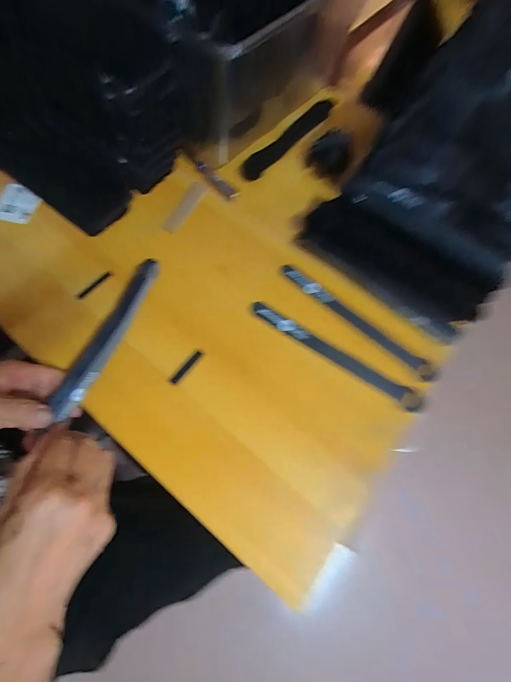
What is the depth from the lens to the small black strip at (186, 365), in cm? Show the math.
Opposite edges: (201, 351), (170, 384)
Actual size across the line of sight ≈ 4.7 cm
Size in the image = √((201 − 170)² + (384 − 351)²) = 45 px
Focal length ≈ 290 px
Distance = focal length × actual size / size in the image = 290 × 4.7 / 45 = 30.3 cm
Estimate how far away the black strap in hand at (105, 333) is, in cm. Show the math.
Opposite edges: (157, 263), (51, 419)
Actual size across the line of sight ≈ 18.6 cm
Size in the image = √((157 − 51)² + (419 − 263)²) = 189 px
Distance = focal length × actual size / size in the image = 290 × 18.6 / 189 = 28.5 cm
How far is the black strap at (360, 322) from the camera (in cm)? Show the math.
Opposite edges: (284, 266), (435, 378)
Actual size across the line of sight ≈ 21.7 cm
Size in the image = √((435 − 284)² + (378 − 266)²) = 188 px
Distance = focal length × actual size / size in the image = 290 × 21.7 / 188 = 33.5 cm
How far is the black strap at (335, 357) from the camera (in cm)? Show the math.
Opposite edges: (251, 309), (423, 406)
Actual size across the line of sight ≈ 21.5 cm
Size in the image = √((423 − 251)² + (406 − 309)²) = 197 px
Distance = focal length × actual size / size in the image = 290 × 21.5 / 197 = 31.6 cm
